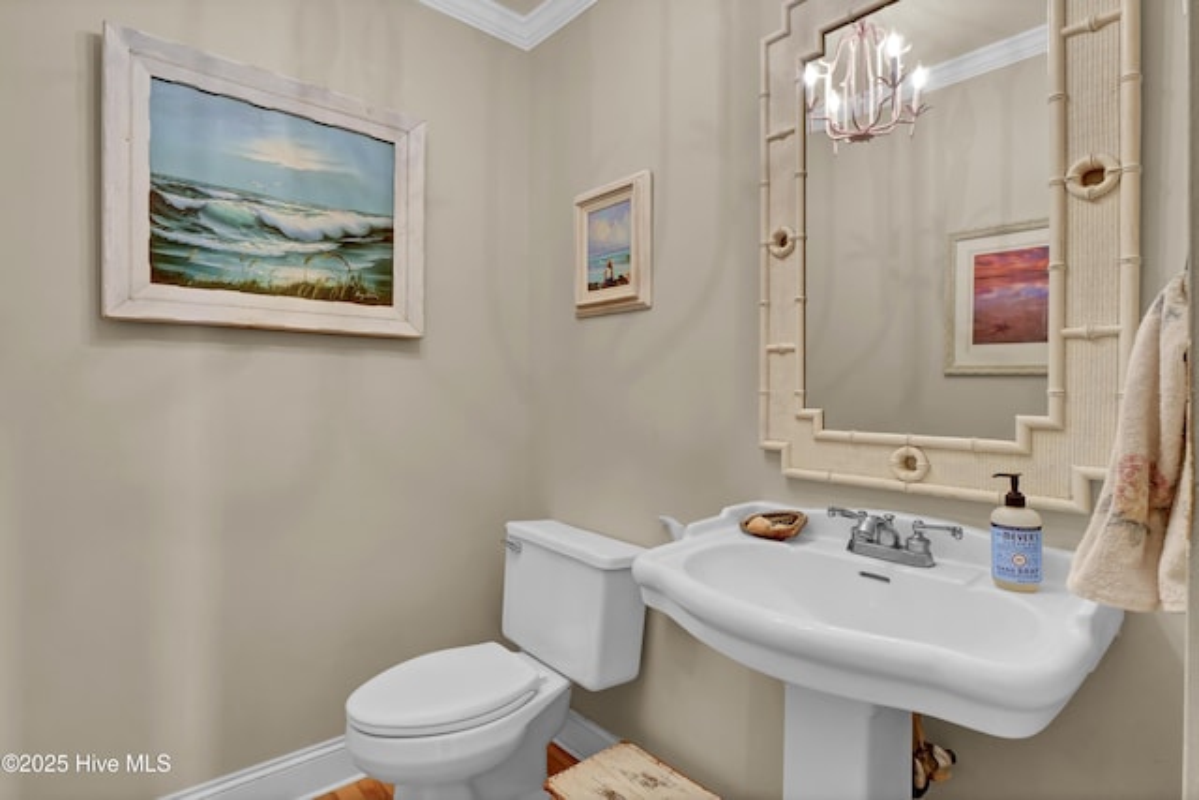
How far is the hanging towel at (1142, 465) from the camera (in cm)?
56.9
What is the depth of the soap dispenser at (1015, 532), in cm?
95.9
